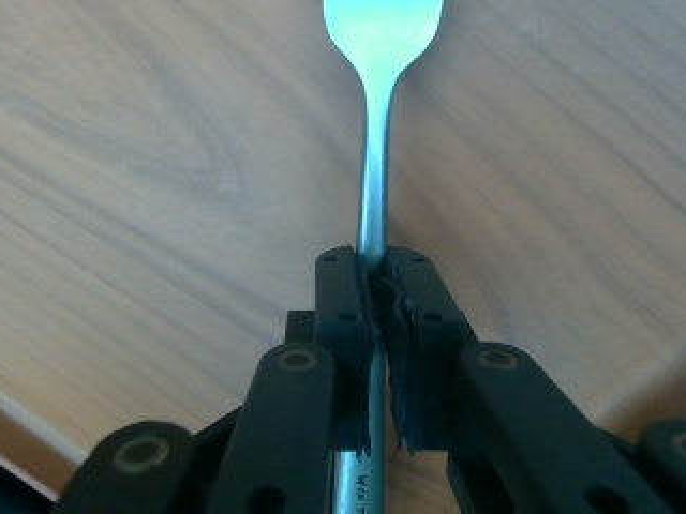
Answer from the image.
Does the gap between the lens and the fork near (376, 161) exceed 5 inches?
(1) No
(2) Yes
1
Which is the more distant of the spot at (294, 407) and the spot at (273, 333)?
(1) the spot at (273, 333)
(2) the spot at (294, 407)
1
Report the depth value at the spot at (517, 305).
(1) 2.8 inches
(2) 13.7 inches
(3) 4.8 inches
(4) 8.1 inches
3
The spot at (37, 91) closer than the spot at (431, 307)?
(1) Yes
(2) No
2
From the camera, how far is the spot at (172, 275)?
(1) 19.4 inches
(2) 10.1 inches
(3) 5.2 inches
3
